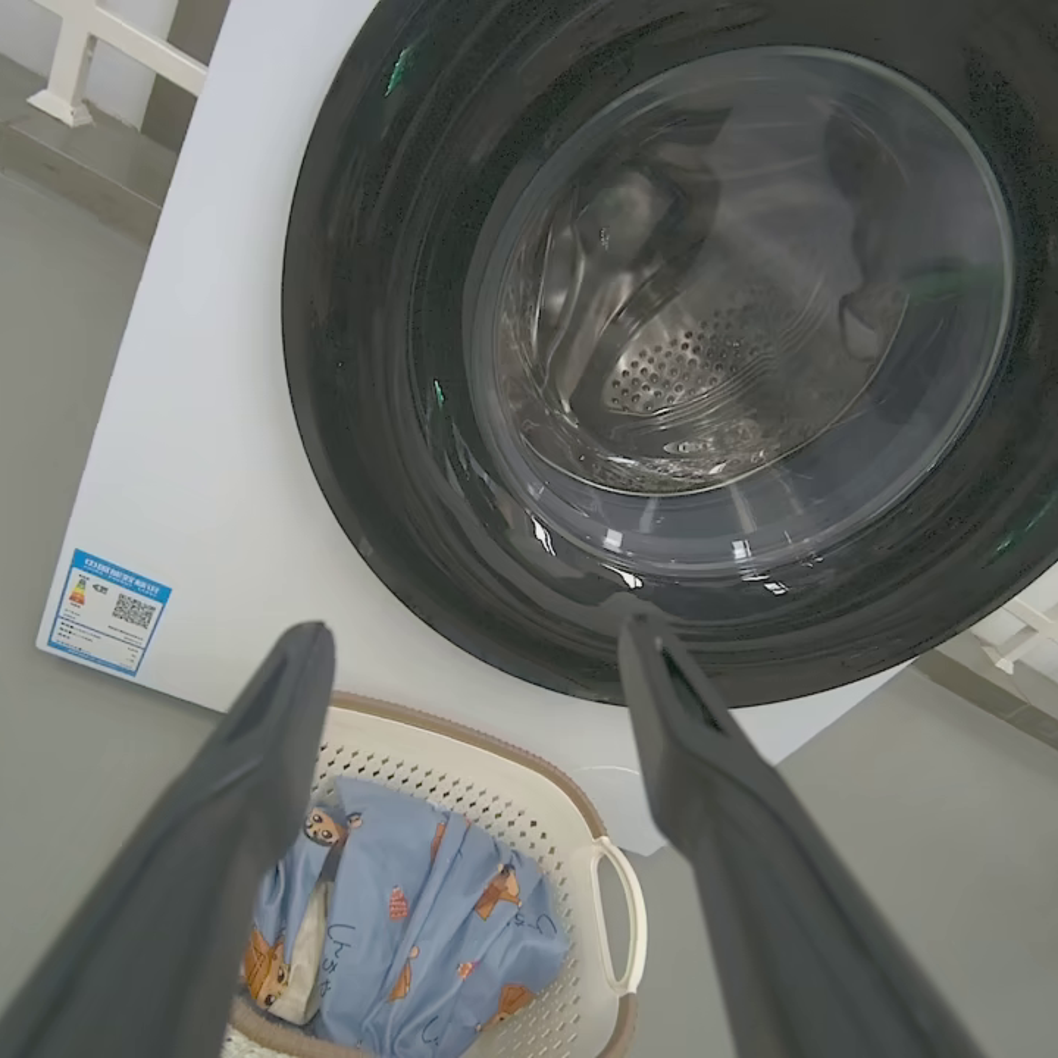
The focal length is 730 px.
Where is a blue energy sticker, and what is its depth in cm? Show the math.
Location: (109, 612)
Opposite edges: (62, 598), (155, 630)
Size in pixels = √((155 - 62)² + (630 - 598)²) = 98 px
Physical size ≈ 6.4 cm
Depth = focal length × physical size / size in pixels = 730 × 6.4 / 98 = 47.7 cm
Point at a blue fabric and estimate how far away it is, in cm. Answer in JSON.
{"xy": [443, 949], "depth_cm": 45.3}
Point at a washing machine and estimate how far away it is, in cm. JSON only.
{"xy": [704, 310], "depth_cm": 43.3}
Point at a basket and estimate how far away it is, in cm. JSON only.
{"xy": [397, 747], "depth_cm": 53.2}
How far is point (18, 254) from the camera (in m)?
0.881
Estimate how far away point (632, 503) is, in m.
0.497
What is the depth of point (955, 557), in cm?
44.2
